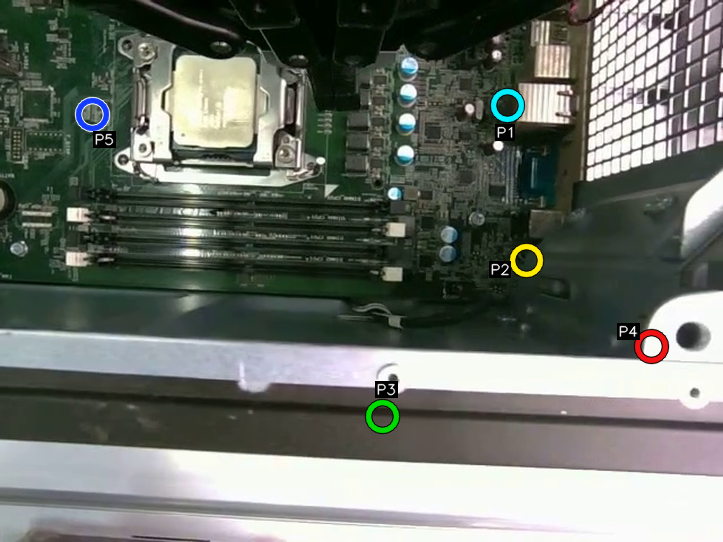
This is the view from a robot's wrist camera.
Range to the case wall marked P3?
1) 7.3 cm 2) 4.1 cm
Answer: 1)
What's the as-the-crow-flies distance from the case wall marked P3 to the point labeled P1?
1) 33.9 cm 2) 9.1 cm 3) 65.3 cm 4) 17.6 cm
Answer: 4)
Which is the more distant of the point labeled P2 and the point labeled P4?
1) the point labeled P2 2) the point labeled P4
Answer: 1)
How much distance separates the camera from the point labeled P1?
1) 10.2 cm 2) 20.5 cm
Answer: 2)
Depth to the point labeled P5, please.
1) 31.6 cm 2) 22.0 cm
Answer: 2)
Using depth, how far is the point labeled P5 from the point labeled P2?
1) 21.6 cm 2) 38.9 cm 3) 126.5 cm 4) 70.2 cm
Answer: 1)
